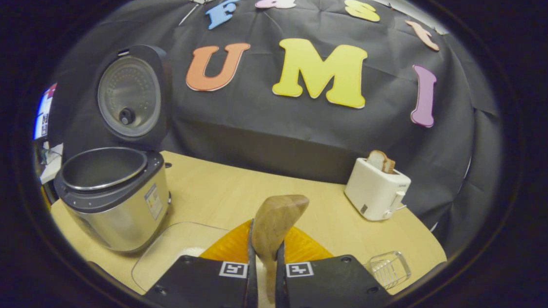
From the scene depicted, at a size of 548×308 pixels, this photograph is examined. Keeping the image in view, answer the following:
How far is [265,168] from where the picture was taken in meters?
0.698

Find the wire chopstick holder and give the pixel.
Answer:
(389, 269)

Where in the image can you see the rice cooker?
[113, 203]

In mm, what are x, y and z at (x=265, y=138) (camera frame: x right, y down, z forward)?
(-34, -73, 659)

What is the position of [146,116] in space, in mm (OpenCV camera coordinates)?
(-282, -102, 266)

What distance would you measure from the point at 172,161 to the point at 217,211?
16.27 inches

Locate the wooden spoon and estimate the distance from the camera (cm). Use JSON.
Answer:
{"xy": [276, 217], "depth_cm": 9.0}

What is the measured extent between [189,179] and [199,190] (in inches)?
3.51

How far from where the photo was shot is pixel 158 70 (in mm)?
210

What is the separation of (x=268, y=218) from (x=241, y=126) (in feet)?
2.069

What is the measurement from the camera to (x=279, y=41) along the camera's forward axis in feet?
1.923

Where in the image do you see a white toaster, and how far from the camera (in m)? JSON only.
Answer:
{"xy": [376, 193], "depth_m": 0.383}

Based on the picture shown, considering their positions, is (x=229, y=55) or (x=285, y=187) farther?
(x=229, y=55)

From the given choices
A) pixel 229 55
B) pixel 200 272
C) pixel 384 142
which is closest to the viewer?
pixel 200 272

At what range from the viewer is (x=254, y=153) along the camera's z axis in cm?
69.1

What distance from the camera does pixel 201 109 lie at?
72.6 centimetres

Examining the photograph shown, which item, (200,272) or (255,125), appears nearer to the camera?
(200,272)

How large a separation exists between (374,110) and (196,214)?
2.300ft

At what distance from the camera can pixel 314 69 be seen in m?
0.564

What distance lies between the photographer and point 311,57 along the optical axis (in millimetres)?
558

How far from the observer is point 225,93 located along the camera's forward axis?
0.686m

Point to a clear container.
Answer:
[167, 247]
